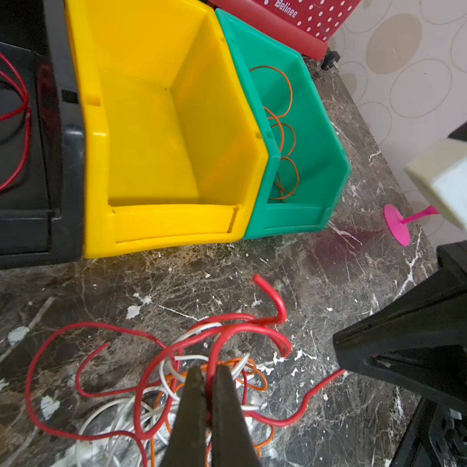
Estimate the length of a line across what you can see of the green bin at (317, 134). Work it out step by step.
Physical size ~ 18.3 cm
Opposite edges: (277, 41), (300, 232)
Apparent size = sqrt((300 - 277)**2 + (232 - 41)**2) = 192 px
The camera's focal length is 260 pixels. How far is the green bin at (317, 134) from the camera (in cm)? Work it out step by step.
Depth = focal length * physical size / apparent size = 260 * 18.3 / 192 = 24.8 cm
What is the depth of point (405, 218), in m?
0.50
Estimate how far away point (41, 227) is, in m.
0.13
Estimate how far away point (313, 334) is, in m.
0.26
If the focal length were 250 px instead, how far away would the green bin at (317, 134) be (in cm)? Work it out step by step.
Depth = focal length * physical size / apparent size = 250 * 18.3 / 192 = 23.8 cm
